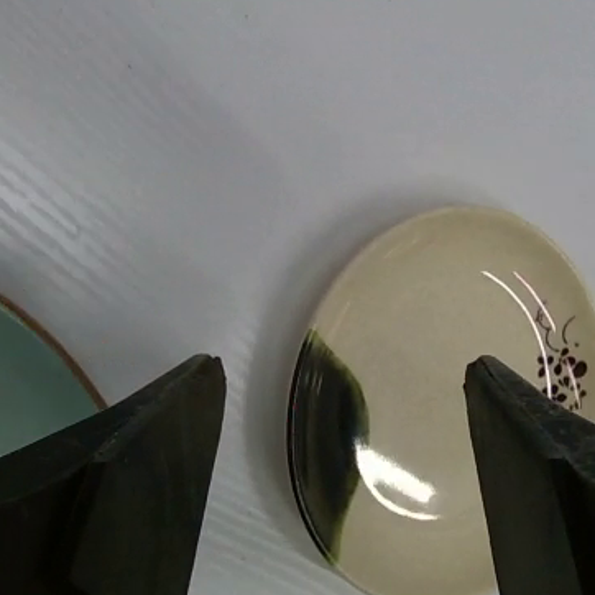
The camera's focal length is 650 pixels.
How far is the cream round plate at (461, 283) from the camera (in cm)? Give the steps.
Physical size ≈ 14.9 cm
Opposite edges: (331, 561), (544, 237)
Apparent size = sqrt((544 - 331)^2 + (561 - 237)^2) = 388 px
Depth = focal length * physical size / apparent size = 650 * 14.9 / 388 = 25.0 cm
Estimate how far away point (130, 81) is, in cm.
19.4
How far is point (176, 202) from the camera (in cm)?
20.2
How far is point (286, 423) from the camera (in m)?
0.21
